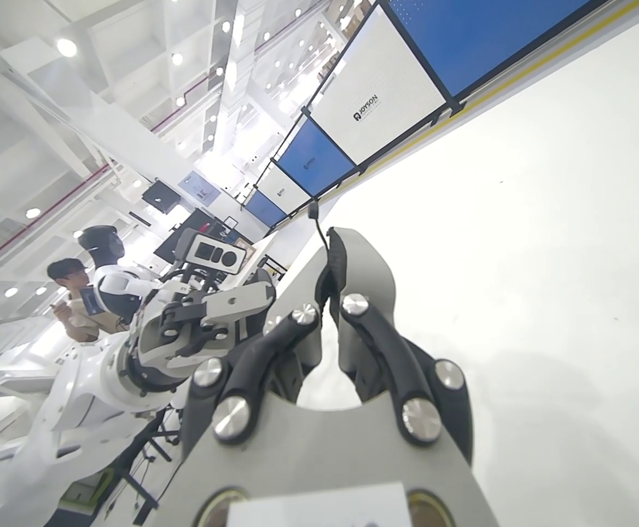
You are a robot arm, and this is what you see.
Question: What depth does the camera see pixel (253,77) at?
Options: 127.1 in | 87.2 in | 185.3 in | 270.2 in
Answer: 185.3 in

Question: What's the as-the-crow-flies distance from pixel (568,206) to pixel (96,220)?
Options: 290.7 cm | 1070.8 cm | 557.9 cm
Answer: 557.9 cm

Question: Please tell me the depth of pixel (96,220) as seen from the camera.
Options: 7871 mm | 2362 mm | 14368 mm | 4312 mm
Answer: 4312 mm

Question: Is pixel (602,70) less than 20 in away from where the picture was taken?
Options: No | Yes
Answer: Yes

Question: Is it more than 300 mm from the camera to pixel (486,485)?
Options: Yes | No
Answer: No

